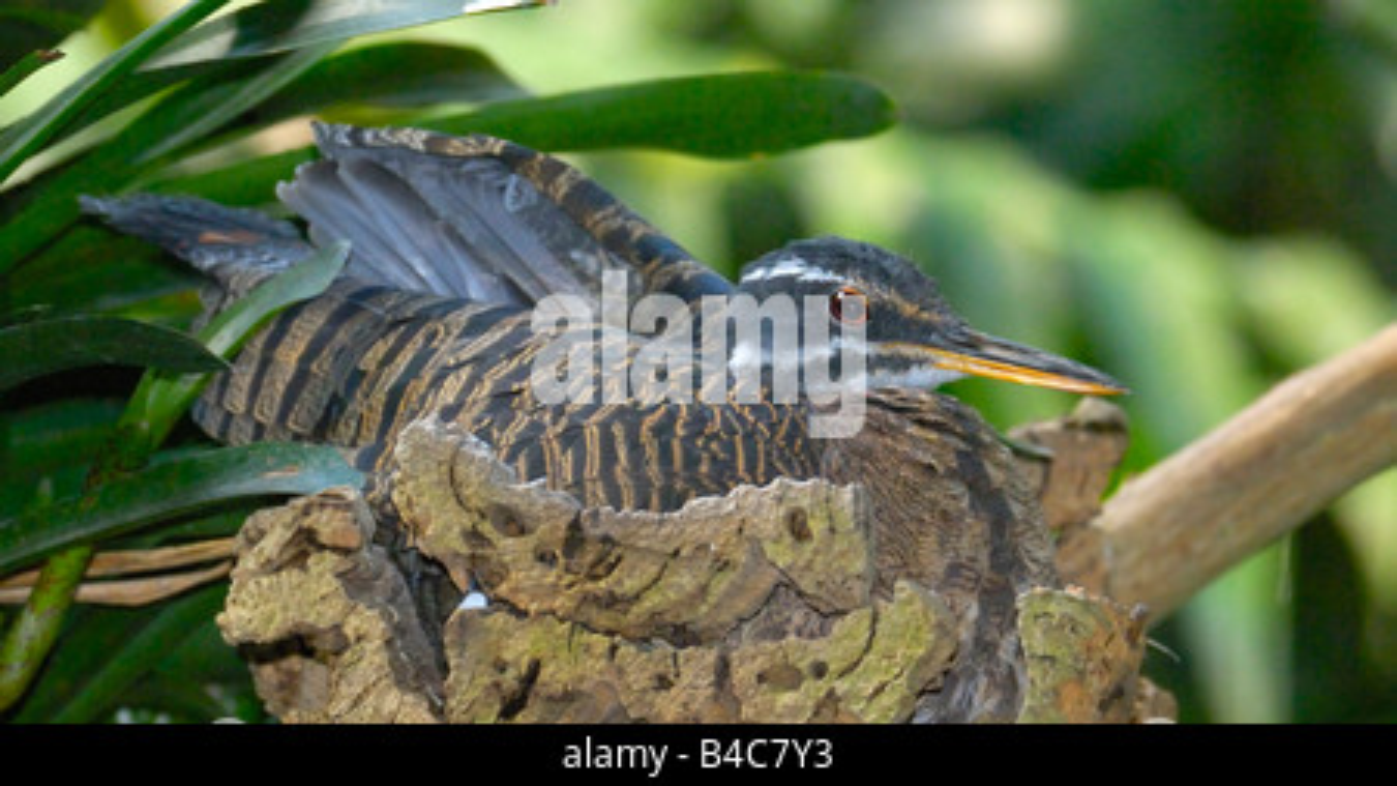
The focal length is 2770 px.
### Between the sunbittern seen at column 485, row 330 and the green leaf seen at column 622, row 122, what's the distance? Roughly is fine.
3 in

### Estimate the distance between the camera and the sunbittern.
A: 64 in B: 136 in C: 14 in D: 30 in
D

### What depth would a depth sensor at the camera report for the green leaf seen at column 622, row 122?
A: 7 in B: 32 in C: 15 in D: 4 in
B

